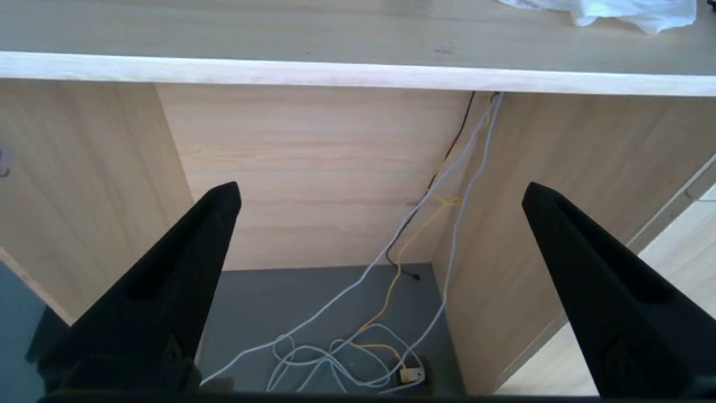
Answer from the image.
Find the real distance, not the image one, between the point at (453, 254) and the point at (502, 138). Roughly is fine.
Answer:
40 centimetres
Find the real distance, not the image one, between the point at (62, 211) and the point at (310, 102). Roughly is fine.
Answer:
50 centimetres
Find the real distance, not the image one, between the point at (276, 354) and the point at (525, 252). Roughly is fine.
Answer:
73 centimetres
